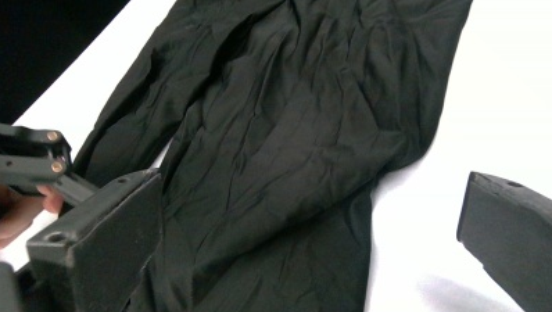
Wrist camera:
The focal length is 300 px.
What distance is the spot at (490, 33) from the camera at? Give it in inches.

6.6 inches.

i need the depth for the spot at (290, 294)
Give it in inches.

5.7 inches.

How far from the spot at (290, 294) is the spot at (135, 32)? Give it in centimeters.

44.8 centimeters.

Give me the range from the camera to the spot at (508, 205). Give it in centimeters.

6.8 centimeters.

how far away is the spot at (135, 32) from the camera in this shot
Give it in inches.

17.6 inches.

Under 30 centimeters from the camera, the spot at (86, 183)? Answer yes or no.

Yes.

